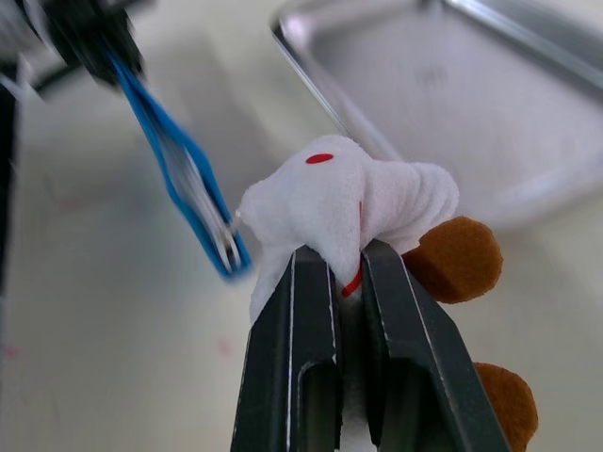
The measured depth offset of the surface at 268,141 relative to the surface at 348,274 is 7 inches.
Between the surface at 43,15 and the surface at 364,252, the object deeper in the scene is the surface at 43,15.
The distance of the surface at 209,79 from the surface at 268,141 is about 4 inches.
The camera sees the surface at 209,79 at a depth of 13 inches.
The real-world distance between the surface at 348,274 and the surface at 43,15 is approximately 10 inches.
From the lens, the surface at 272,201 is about 4 inches away.
